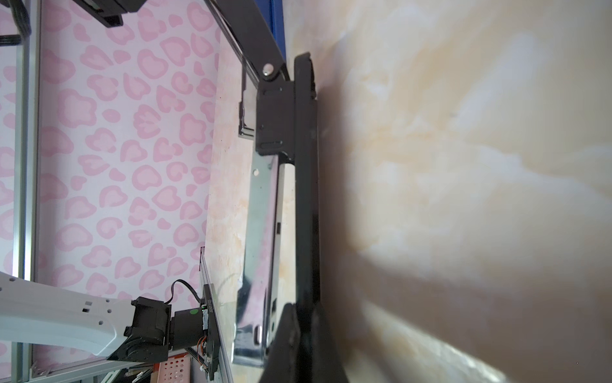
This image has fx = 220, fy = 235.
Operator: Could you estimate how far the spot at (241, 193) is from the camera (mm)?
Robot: The spot at (241, 193) sits about 299 mm away.
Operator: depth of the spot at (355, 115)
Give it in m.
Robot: It's roughly 0.11 m from the lens.
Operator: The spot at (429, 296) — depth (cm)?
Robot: 7 cm from the camera.
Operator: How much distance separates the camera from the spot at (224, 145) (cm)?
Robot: Looks like 44 cm.
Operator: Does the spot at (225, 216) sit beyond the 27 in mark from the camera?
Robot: No
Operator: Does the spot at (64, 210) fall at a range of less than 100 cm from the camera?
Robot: Yes
